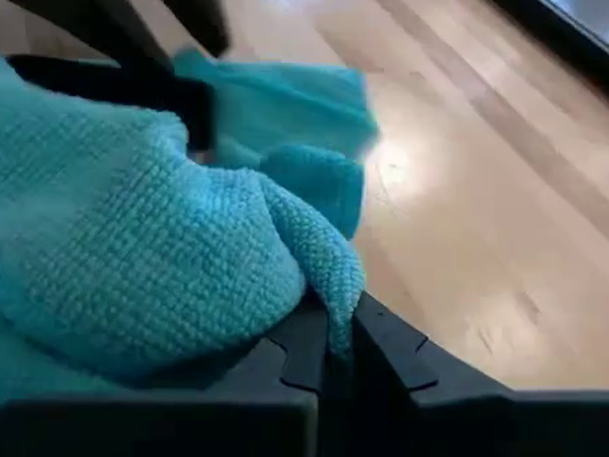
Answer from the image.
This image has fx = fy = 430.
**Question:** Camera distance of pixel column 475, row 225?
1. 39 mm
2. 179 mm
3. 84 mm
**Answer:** 2.

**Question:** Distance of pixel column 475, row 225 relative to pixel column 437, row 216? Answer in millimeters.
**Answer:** 17 mm

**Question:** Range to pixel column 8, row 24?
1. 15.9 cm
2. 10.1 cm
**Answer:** 1.

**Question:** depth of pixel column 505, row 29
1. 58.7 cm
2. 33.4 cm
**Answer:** 2.

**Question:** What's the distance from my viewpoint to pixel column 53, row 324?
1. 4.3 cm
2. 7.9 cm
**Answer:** 2.

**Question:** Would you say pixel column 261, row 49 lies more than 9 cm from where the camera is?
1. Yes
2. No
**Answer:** 1.

